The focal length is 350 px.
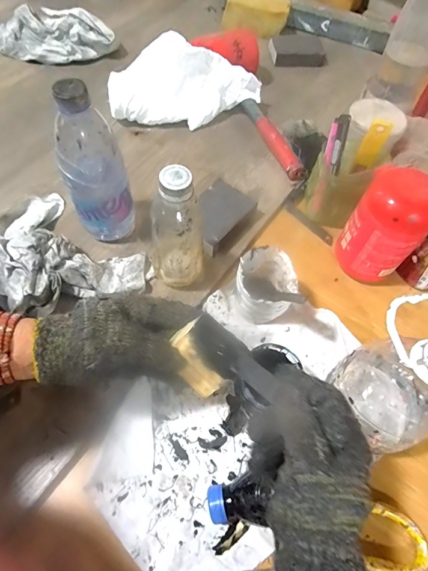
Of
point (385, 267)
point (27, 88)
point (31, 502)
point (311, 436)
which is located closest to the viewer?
point (311, 436)

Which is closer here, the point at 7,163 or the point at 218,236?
the point at 218,236

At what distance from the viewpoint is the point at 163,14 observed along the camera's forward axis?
78.3cm

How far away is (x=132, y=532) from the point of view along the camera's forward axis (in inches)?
12.97

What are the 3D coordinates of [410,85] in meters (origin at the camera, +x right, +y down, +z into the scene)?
(0.304, -0.309, 0.548)

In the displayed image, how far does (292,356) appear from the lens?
1.220 ft

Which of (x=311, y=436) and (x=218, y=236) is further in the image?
(x=218, y=236)

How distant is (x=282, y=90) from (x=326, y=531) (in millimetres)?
690

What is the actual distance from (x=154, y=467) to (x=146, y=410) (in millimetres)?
56

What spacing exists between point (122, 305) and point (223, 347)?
3.58 inches

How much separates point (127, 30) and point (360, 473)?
2.779 ft

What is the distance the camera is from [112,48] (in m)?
0.671

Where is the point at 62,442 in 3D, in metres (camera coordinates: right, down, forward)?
(-0.153, 0.158, 0.358)

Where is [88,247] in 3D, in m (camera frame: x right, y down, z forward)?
(-0.167, -0.051, 0.472)

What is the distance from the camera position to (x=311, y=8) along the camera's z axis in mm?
753

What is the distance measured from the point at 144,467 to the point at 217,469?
74mm

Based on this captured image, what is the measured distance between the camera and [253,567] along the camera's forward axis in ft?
1.054

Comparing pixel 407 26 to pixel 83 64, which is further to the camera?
pixel 83 64

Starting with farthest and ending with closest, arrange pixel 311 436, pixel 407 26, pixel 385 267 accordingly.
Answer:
pixel 407 26, pixel 385 267, pixel 311 436

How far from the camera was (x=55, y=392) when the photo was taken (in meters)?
0.375

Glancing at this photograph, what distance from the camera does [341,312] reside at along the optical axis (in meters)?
0.449

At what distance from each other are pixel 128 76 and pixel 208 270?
350 mm

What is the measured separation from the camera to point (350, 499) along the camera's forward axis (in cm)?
21.6
